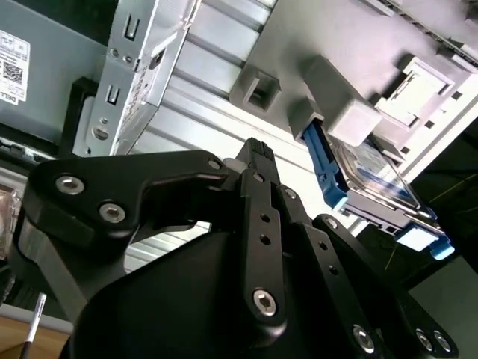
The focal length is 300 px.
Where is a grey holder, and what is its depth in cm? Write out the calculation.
Location: (339, 112)
Endpoints: (322, 114), (351, 86)
Size in pixels = √((351 - 322)² + (114 - 86)²) = 40 px
True size ≈ 2.8 cm
Distance = focal length × true size / size in pixels = 300 × 2.8 / 40 = 21.0 cm
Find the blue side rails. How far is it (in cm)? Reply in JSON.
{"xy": [323, 161], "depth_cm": 25.5}
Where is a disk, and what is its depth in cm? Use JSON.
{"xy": [371, 173], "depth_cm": 25.9}
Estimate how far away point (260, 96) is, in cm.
31.3
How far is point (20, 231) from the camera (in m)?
0.08
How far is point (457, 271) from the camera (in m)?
1.56
